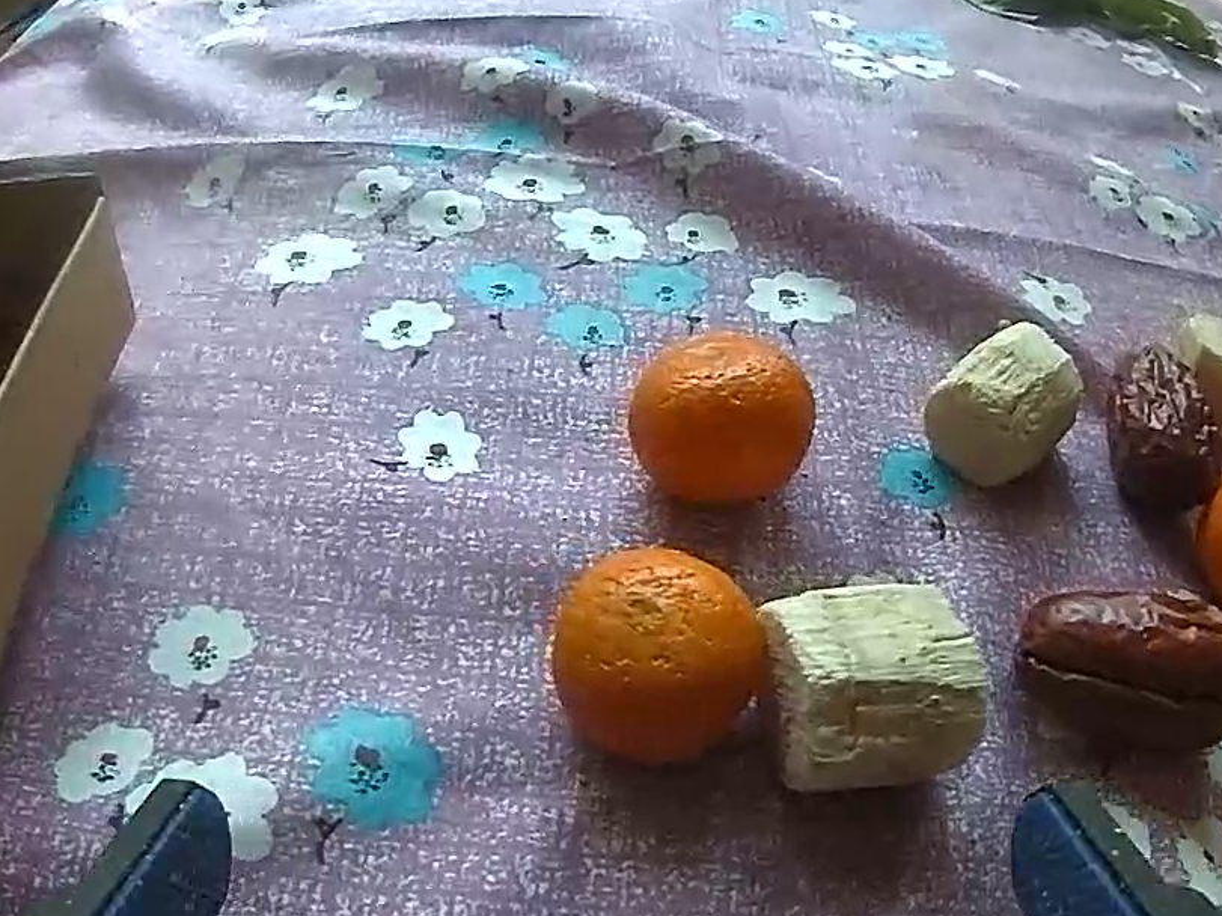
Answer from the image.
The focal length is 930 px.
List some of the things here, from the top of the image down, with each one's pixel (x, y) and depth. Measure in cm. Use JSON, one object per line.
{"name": "orange fruit", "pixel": [714, 418], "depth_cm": 17.1}
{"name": "orange fruit", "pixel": [656, 653], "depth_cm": 14.0}

